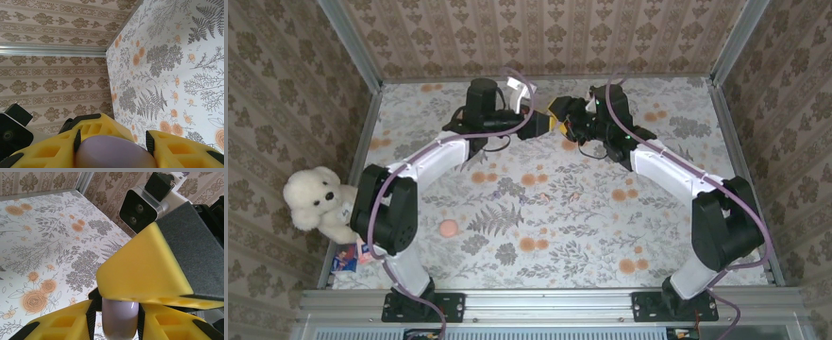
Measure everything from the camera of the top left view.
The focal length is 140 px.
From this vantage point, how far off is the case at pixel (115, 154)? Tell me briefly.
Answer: That's 6.8 cm.
